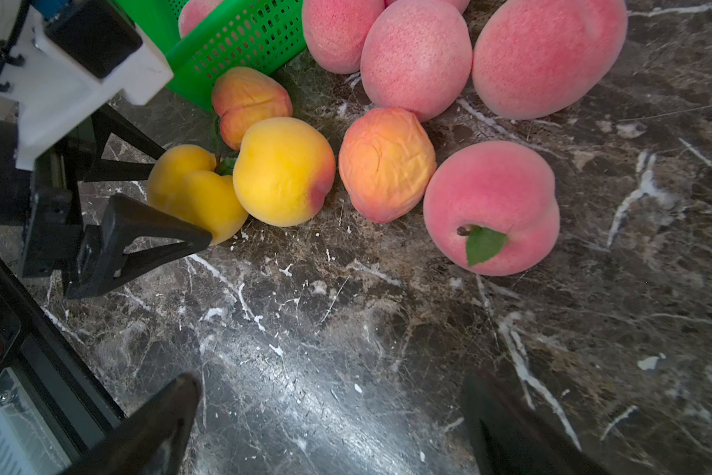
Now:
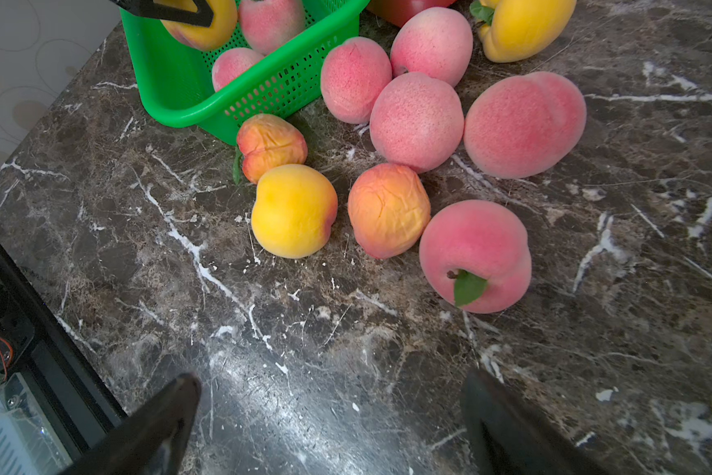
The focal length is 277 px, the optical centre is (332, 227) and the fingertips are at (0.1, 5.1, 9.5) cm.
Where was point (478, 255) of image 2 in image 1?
[495, 204]
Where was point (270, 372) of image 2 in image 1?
[264, 355]
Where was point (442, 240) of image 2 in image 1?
[450, 190]
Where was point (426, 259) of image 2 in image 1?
[432, 216]
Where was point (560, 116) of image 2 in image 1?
[594, 26]
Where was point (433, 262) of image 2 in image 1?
[440, 219]
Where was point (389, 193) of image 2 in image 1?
[386, 140]
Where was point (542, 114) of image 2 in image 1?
[572, 24]
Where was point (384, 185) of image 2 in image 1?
[378, 131]
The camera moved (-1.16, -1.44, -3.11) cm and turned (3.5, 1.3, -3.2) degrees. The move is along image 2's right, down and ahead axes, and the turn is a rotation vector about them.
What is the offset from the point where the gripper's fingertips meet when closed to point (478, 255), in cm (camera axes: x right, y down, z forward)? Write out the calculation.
In image 1: (495, 204)
Lens distortion: small, but non-square pixels can throw off triangulation
Depth by eye ≈ 18.2 cm
Right of the camera = (x - centre x) · depth / focal length = (478 - 332) · 18.2 / 277 = 9.6 cm
Down from the camera = (y - centre y) · depth / focal length = (255 - 227) · 18.2 / 277 = 1.8 cm
From the fingertips = (right, down, depth) - fingertips = (9.6, 1.8, 18.2) - (0.1, 5.1, 9.5) = (9.5, -3.3, 8.7) cm
Would closing now pinch that exact spot? no
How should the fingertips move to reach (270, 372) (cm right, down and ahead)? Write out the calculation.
In image 1: (264, 355)
Lens distortion: small
With the camera's turn undone = (264, 355) rotated by (-3.5, -1.3, 3.2) degrees = (247, 373)
Parallax in x = 247 - 270 = -23 px
Pixels from centre = 247 - 332 = -85 px
Depth = (focal length · move right - pixels from centre · move ahead) / parallax = (277 · (-1.16) - (-85) · (-3.11)) / (-23) = (-321.32 - 264.35) / (-23) = -585.67 / (-23) = 25.5 cm
Right of the camera ≈ -5.7 cm
Down from the camera ≈ 12.4 cm
From the fingertips = (right, down, depth) - fingertips = (-5.7, 12.4, 25.5) - (0.1, 5.1, 9.5) = (-5.8, 7.3, 16.0) cm
Would closing now pinch that exact spot? no
